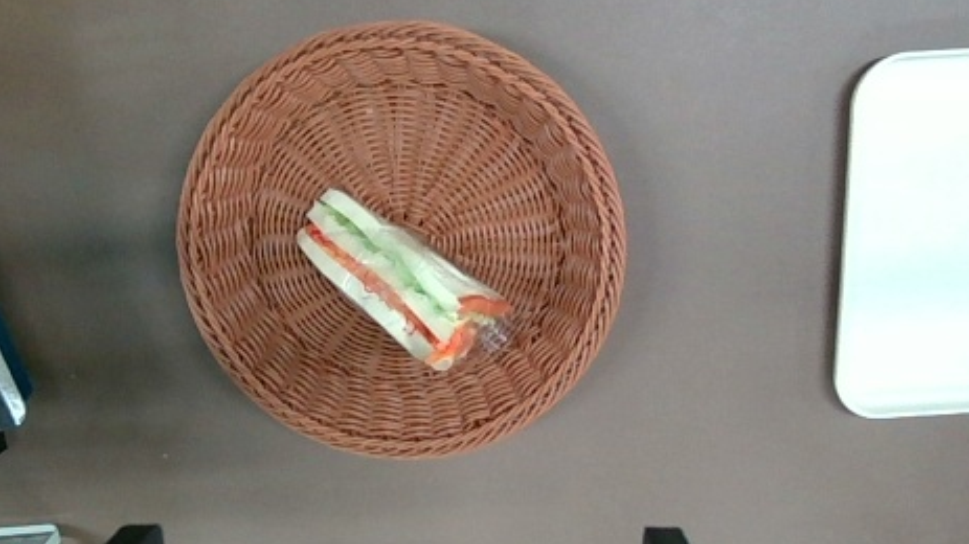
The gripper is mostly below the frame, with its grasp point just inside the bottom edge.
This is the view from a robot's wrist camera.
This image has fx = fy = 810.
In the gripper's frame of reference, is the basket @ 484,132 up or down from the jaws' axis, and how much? 8.5 cm up
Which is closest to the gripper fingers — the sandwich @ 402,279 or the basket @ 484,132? sandwich
